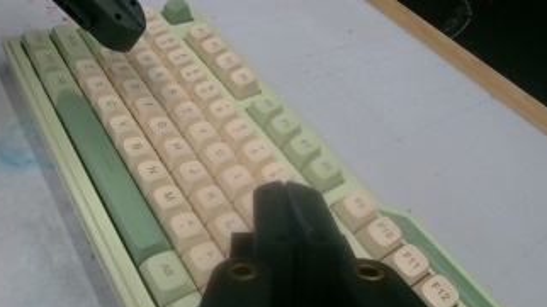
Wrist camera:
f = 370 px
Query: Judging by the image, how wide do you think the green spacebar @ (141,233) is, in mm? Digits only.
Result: 18
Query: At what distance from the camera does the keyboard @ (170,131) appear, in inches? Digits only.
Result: 8.3
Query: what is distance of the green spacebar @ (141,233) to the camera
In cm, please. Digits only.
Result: 17.1
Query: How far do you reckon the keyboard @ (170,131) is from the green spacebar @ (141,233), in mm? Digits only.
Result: 67
